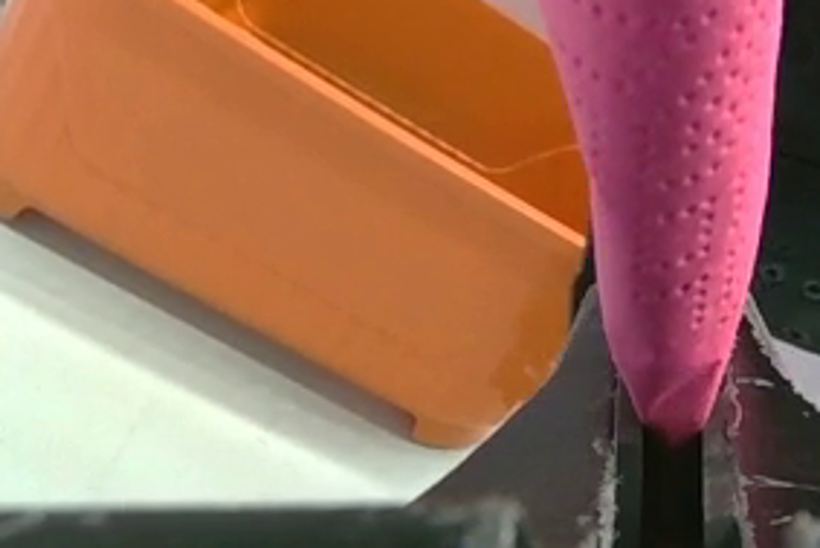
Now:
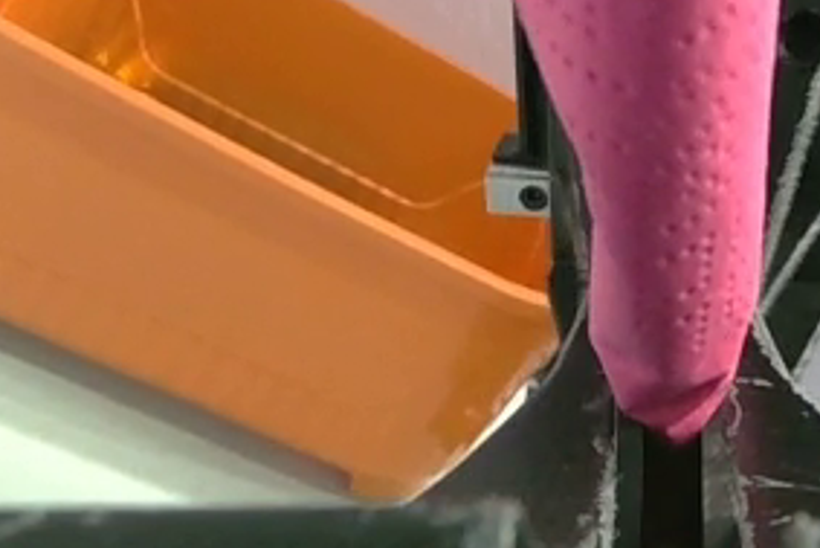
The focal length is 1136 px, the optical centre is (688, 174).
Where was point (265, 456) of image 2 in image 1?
[337, 394]
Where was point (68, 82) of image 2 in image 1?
[178, 16]
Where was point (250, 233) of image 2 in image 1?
[337, 172]
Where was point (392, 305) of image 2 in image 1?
[467, 252]
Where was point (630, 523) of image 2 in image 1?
on the gripper
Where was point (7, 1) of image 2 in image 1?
out of view
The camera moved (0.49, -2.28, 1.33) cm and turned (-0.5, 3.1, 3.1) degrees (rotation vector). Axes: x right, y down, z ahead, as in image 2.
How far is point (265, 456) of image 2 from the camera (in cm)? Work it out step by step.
In image 1: (337, 394)
Lens distortion: small
Without the rotation = (337, 394) rotated by (0.5, -3.1, -3.1) degrees = (282, 408)
Shift in y = 408 − 456 = -48 px
Pixels from centre = 408 − 174 = 234 px
Depth = (focal length × move down − pixels from centre × move ahead) / shift = (1136 × (-2.28) − 234 × 1.33) / (-48) = (-2590.08 − 311.22) / (-48) = -2901.3 / (-48) = 60.4 cm
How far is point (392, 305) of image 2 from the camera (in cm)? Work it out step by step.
In image 1: (467, 252)
Lens distortion: small
Without the rotation = (467, 252) rotated by (0.5, -3.1, -3.1) degrees = (407, 257)
Shift in y = 257 − 305 = -48 px
Pixels from centre = 257 − 174 = 83 px
Depth = (focal length × move down − pixels from centre × move ahead) / shift = (1136 × (-2.28) − 83 × 1.33) / (-48) = (-2590.08 − 110.39) / (-48) = -2700.47 / (-48) = 56.3 cm
